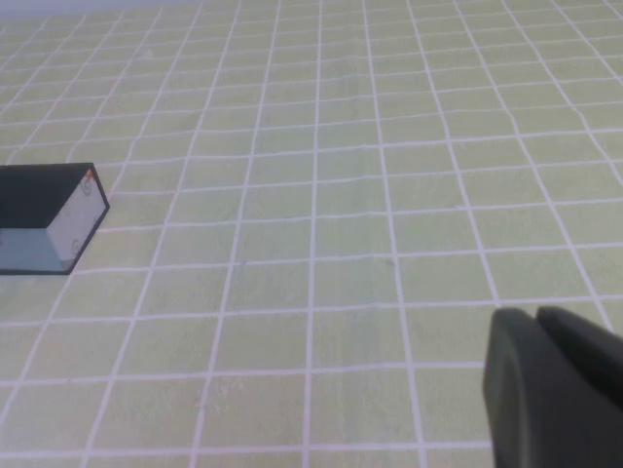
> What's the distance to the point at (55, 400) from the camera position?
The z-distance from the camera to the point at (55, 400) is 11.6 in.
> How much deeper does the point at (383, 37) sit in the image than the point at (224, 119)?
The point at (383, 37) is more remote from the camera than the point at (224, 119) by 4.4 in.
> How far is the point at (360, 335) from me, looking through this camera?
The z-distance from the camera to the point at (360, 335) is 12.0 in.
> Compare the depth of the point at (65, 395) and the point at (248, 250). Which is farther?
In terms of distance to the camera, between the point at (65, 395) and the point at (248, 250) the larger belongs to the point at (248, 250).
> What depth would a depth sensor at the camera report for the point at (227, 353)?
The point at (227, 353) sits 12.1 in from the camera.
